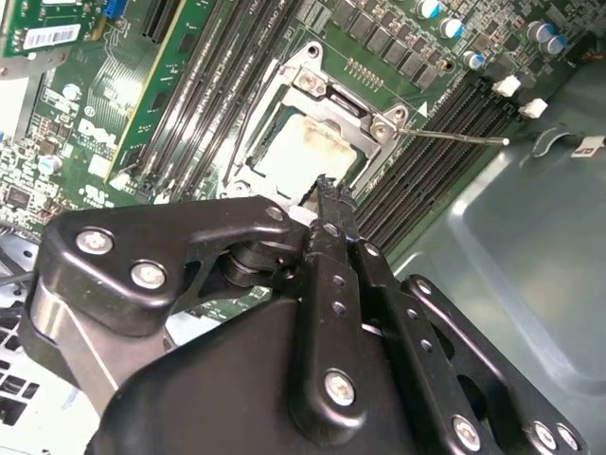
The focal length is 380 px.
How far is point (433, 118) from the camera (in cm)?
20.1
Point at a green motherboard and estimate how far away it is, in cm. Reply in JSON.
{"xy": [161, 106], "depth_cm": 18.5}
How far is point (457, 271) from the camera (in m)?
0.202
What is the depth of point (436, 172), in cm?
21.6
